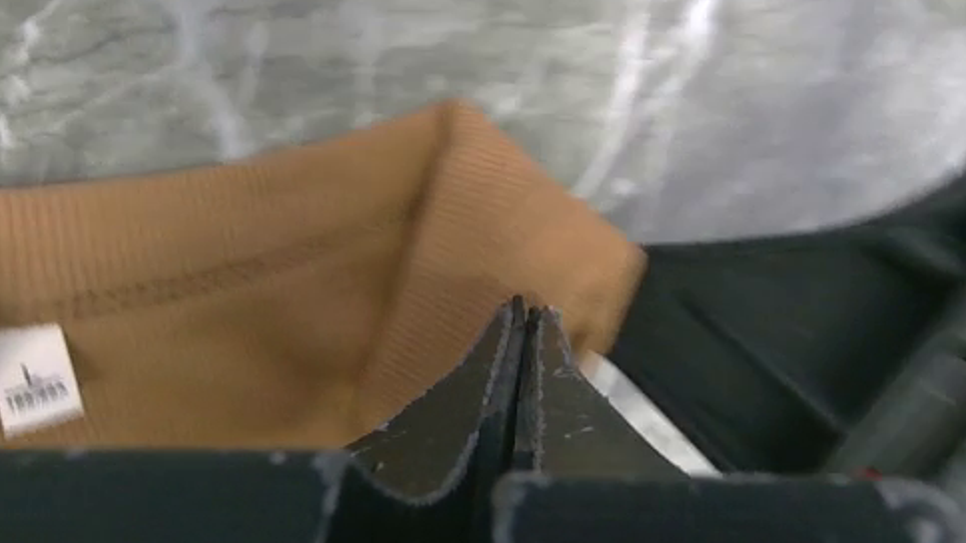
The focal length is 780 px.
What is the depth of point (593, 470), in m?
0.08
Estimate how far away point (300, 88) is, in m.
0.15
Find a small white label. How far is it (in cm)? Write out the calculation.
Pixel: (28, 376)
Edges: (20, 328), (45, 426)
Size in pixels = sqrt((45 - 20)**2 + (426 - 328)**2) = 101 px
Physical size ~ 1.7 cm
Depth = focal length * physical size / size in pixels = 780 * 1.7 / 101 = 13.1 cm
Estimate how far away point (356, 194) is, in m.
0.16
